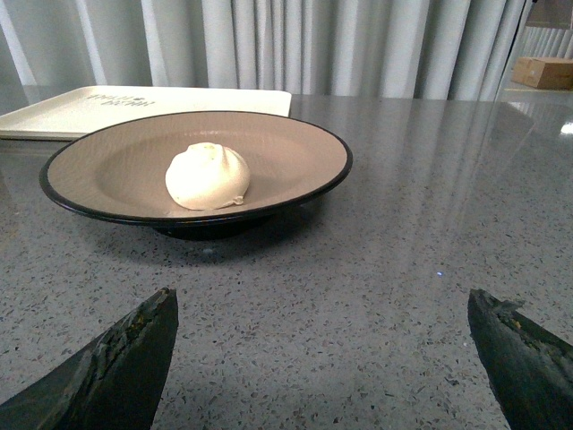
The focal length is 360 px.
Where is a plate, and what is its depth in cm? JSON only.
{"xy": [106, 176], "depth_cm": 26.1}
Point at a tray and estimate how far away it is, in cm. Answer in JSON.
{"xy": [70, 116], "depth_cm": 54.4}
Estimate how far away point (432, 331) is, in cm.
18.4
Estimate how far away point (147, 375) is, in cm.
8.2
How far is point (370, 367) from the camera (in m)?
0.165
